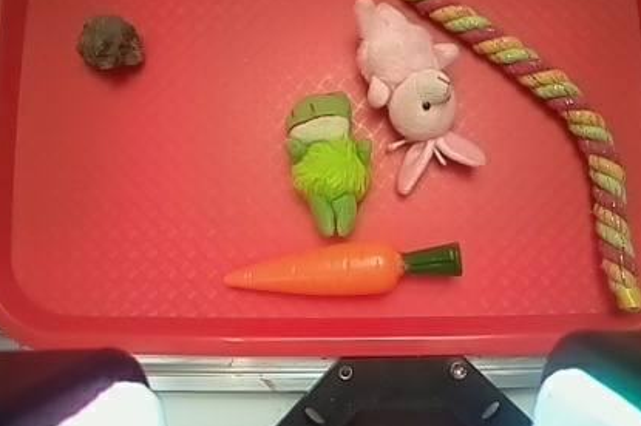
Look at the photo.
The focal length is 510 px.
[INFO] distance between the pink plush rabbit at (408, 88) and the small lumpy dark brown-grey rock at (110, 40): 16.7 centimeters
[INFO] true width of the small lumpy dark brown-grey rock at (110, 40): 3.4 centimeters
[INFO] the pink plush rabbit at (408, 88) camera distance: 27.0 centimeters
